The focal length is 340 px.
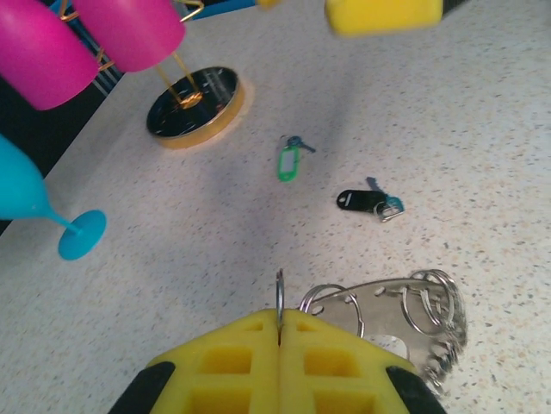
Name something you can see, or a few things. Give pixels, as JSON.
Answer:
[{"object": "keyring", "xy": [396, 310]}]

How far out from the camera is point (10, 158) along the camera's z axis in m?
0.328

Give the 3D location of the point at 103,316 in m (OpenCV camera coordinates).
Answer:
(-0.181, 0.116, 0.350)

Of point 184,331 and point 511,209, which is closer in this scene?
point 511,209

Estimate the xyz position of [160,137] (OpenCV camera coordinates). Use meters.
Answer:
(-0.160, -0.096, 0.464)

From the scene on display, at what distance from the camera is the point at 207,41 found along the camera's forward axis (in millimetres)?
631

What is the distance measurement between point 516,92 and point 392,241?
201mm

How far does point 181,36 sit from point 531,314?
0.371m

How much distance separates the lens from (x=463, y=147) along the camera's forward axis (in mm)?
313

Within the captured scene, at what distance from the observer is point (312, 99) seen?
1.404ft

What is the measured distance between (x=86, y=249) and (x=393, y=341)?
0.369 metres

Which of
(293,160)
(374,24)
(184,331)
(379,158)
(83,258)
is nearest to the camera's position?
(374,24)

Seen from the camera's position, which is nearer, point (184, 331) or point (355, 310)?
point (355, 310)

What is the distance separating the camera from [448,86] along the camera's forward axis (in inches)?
14.20

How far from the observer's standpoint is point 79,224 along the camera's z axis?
1.457 feet

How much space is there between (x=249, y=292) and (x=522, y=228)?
0.228 m

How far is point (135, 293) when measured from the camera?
0.352 meters

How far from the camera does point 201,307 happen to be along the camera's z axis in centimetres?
31.6
